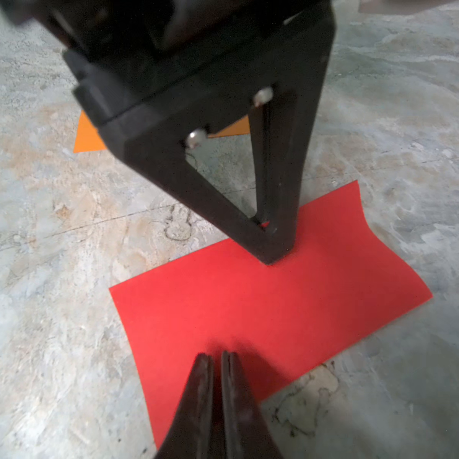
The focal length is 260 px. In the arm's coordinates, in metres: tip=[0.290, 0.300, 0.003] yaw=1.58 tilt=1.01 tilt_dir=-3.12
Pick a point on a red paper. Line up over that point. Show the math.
Red paper: at (255, 314)
Going straight down, the gripper lands at: (213, 374)
Offset right in the picture ≈ 0.017 m
Offset up in the picture ≈ 0.020 m
Picture right, in the arm's axes = (cos(yaw), sin(yaw)) = (cos(1.58), sin(1.58)) = (-0.009, 1.000)
Picture up, in the arm's axes = (-sin(yaw), cos(yaw)) = (-1.000, -0.009)
Move = offset right × picture right + offset up × picture up = 0.017 × (-0.009, 1.000) + 0.020 × (-1.000, -0.009) = (-0.020, 0.017) m
Goal = tip + move = (0.290, 0.300) + (-0.020, 0.017) = (0.270, 0.317) m
Length of the move = √((-0.020)² + 0.017²) = 0.026 m
Lined up before the move (within 0.02 m)? 0.026 ≥ 0.02, so no
